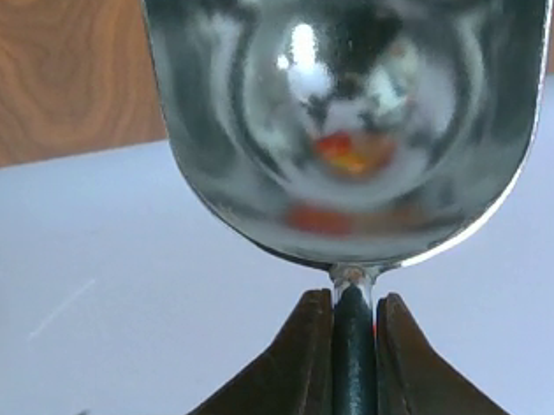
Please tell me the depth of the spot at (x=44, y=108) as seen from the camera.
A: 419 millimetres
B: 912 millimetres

A

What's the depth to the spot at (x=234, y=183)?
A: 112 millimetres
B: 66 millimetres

A

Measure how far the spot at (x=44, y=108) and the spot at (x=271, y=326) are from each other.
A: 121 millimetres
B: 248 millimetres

B

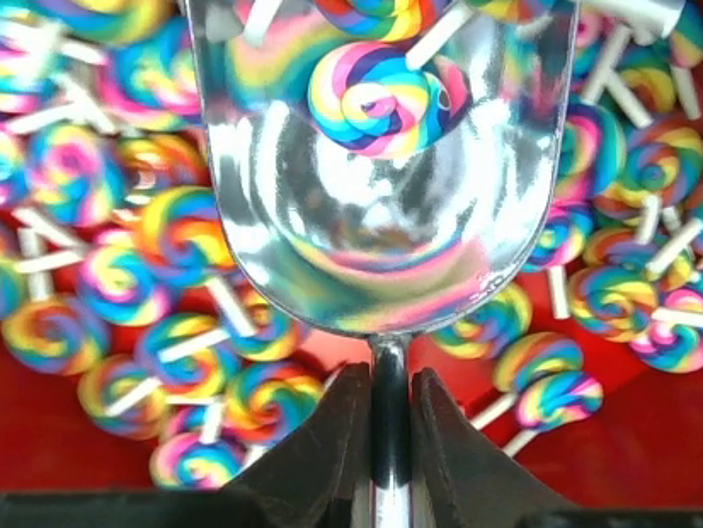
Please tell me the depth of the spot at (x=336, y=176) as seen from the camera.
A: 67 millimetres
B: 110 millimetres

B

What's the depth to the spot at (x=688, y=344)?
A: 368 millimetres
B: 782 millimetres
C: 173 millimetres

C

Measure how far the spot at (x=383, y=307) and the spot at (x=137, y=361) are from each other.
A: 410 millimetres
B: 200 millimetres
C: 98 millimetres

C

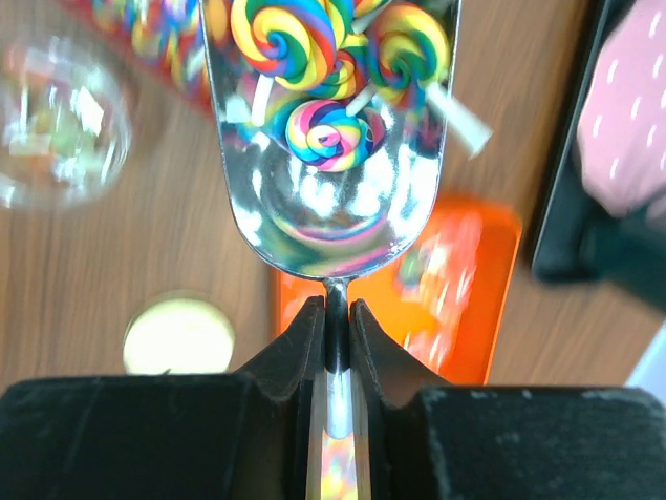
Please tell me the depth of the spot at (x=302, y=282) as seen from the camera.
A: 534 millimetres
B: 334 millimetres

B

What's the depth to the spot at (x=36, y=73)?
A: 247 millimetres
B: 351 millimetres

A

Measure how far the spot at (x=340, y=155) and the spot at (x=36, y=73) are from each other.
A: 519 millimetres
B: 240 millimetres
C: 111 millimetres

B

